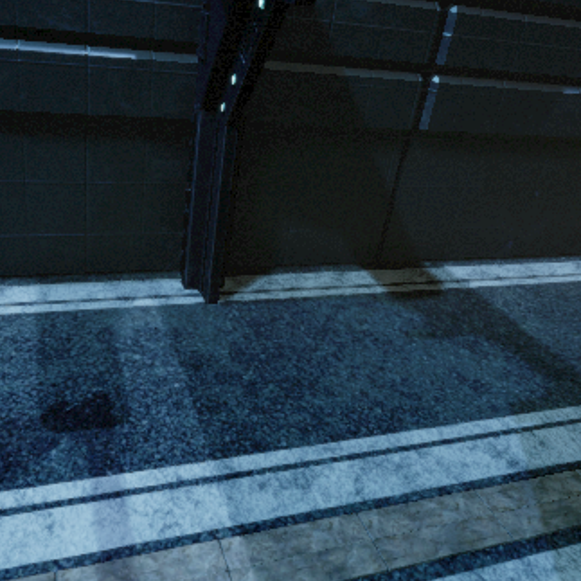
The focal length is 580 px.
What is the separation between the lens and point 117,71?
656cm

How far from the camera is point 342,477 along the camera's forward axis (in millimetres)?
5526

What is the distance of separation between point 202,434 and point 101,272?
3502 millimetres

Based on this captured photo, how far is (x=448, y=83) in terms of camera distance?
834 centimetres

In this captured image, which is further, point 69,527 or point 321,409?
point 321,409

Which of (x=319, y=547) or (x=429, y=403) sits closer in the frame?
(x=319, y=547)

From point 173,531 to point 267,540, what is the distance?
76cm

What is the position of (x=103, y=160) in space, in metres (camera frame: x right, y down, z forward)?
(-2.45, -1.69, 7.23)

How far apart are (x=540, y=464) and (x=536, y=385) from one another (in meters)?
1.45

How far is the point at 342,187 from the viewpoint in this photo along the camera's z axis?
8.81 meters

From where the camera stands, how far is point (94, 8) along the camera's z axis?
20.1 ft

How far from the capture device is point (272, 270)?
9040mm

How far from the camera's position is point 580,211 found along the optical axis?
36.0 ft

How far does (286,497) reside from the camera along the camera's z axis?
521 cm

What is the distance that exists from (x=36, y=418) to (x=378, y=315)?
15.6 ft

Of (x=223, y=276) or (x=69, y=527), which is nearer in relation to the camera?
(x=69, y=527)

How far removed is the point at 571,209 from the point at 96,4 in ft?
28.9

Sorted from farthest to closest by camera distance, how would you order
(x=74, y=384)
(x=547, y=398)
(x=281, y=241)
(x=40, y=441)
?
1. (x=281, y=241)
2. (x=547, y=398)
3. (x=74, y=384)
4. (x=40, y=441)

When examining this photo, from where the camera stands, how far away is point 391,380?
276 inches

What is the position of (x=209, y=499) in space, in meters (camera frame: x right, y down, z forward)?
(-0.72, 1.80, 5.02)

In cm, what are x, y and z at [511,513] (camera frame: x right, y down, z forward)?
(198, 201, 550)

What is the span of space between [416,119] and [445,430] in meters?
4.65

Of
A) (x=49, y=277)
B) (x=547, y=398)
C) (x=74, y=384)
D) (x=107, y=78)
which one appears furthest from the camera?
(x=49, y=277)
